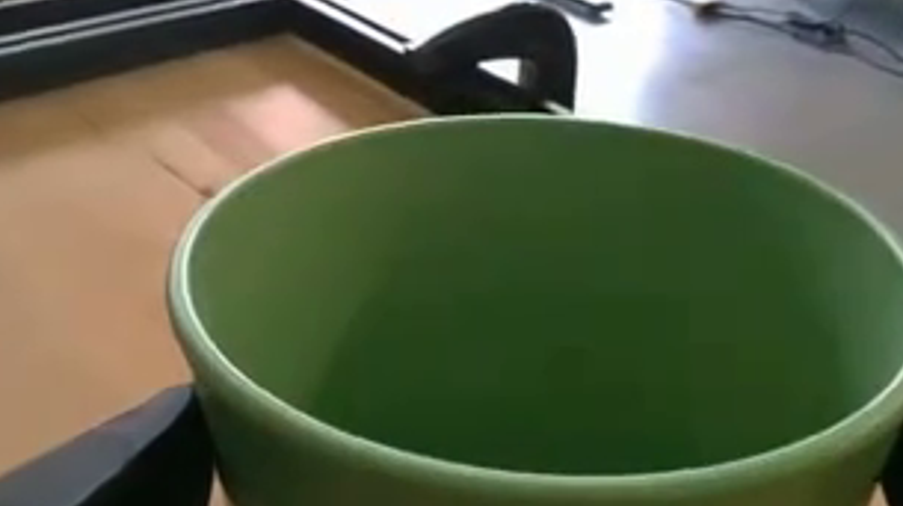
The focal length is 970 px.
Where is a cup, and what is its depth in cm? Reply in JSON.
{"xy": [549, 406], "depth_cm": 14.9}
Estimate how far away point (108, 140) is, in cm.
38.5
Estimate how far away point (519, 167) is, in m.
0.136
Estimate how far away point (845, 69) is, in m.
2.739
